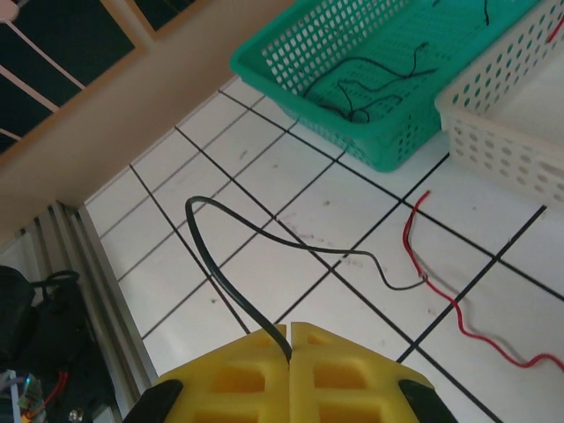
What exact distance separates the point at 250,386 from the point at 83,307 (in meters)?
0.443

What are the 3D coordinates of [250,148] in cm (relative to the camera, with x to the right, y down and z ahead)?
(-4.4, -9.4, 48.8)

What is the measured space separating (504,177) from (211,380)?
0.325 metres

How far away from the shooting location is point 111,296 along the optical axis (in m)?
0.431

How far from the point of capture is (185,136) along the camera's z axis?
1.872 ft

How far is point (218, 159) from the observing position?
0.503 metres

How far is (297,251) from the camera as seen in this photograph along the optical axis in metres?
0.366

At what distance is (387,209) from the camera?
1.155 ft

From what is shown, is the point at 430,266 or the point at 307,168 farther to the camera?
the point at 307,168

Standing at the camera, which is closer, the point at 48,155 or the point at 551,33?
the point at 551,33

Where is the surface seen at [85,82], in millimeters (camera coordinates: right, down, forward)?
(-317, -214, 555)

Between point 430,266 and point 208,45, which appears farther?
point 208,45

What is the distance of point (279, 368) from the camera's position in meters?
0.067

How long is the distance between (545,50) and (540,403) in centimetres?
33.2

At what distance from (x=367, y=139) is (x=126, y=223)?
37.7cm

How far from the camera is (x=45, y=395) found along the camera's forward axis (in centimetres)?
37.0

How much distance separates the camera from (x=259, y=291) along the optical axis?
35.6 centimetres
